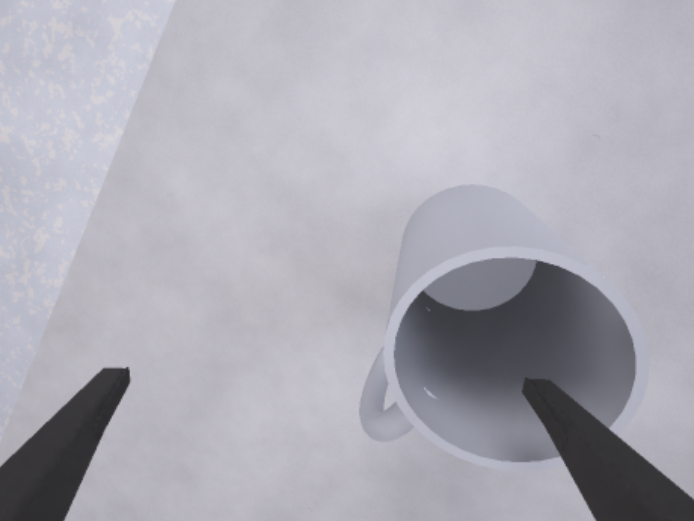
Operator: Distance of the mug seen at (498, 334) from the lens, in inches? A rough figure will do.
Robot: 8 in
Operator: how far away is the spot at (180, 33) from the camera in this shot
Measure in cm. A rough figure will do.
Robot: 22 cm
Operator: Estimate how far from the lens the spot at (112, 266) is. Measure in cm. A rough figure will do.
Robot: 27 cm
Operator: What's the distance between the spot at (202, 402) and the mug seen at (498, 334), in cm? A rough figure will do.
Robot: 19 cm
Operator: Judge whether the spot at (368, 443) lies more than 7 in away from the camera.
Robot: yes
